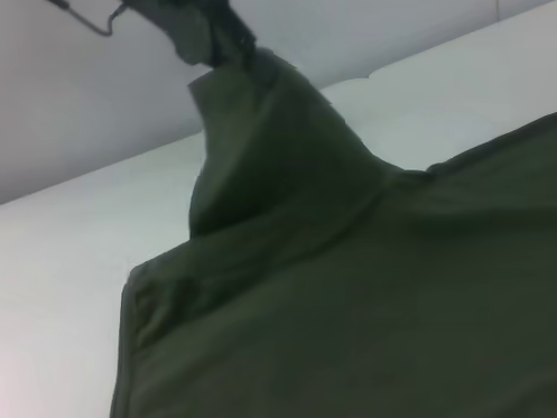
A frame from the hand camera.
Pixel (197, 206) is at a depth of 55 centimeters.
Pixel (501, 89) is at a depth of 70 centimeters.
Pixel (461, 167) is at a depth of 56 centimeters.
